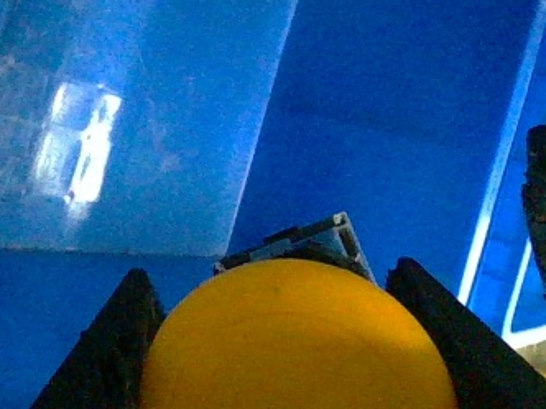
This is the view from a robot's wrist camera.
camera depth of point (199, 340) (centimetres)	7.8
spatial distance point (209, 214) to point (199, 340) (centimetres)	37.6
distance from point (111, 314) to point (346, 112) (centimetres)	37.7
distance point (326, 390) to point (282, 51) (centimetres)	41.5
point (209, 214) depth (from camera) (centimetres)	45.2
